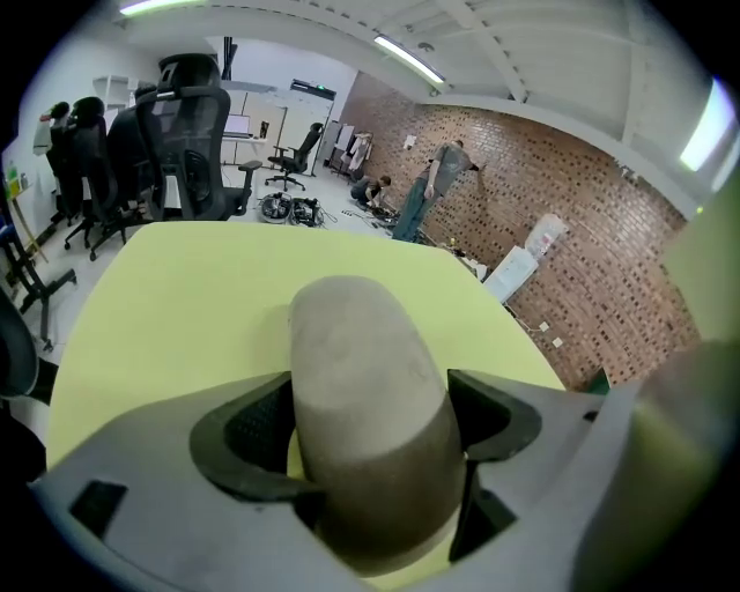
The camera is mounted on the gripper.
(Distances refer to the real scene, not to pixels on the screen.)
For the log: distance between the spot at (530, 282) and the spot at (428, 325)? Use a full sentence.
The distance of the spot at (530, 282) from the spot at (428, 325) is about 2.32 meters.

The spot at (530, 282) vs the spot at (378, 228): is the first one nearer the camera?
Yep

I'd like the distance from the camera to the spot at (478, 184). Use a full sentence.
The depth at the spot at (478, 184) is 2.03 meters.

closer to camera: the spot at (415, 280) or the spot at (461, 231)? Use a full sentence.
Comparing how far the spot at (415, 280) and the spot at (461, 231) are from the camera, the nearer is the spot at (415, 280).

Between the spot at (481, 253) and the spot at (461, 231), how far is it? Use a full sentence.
The straight-line distance between the spot at (461, 231) and the spot at (481, 253) is 0.45 meters.

